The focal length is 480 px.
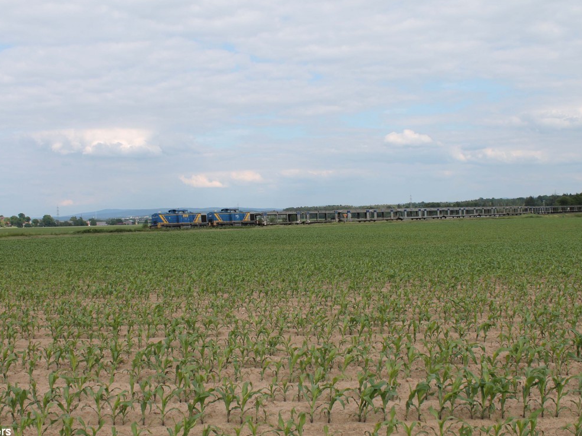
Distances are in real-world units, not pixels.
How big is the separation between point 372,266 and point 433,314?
9307 millimetres

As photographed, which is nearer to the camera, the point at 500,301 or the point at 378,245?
the point at 500,301

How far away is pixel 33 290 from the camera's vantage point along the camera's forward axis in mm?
16215

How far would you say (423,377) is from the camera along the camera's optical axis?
7574 mm

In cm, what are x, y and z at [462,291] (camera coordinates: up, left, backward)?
(-227, -529, -1491)

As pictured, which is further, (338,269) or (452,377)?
(338,269)

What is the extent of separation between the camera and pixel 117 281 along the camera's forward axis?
18.3 meters

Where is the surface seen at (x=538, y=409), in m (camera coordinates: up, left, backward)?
(-2.42, -3.13, -6.12)

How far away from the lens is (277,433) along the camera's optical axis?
5398 mm

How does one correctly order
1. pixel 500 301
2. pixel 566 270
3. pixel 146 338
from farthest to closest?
pixel 566 270 → pixel 500 301 → pixel 146 338

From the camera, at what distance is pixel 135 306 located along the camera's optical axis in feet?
43.9

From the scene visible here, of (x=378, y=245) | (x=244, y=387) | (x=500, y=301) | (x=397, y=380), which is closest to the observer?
(x=244, y=387)

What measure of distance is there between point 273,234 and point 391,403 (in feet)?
170

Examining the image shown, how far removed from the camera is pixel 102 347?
825 cm

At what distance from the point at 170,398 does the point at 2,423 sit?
6.64 ft

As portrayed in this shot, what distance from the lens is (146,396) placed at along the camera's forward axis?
610 cm

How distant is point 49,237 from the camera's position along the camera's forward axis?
63.3m

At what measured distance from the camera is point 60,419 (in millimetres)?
5979

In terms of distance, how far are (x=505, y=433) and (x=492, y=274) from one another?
13.1 meters

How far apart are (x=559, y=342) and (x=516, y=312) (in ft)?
11.6

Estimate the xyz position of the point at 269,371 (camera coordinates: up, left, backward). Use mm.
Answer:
(-2522, 352, -7939)

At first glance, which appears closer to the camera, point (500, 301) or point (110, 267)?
point (500, 301)

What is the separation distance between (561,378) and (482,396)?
3.81 ft
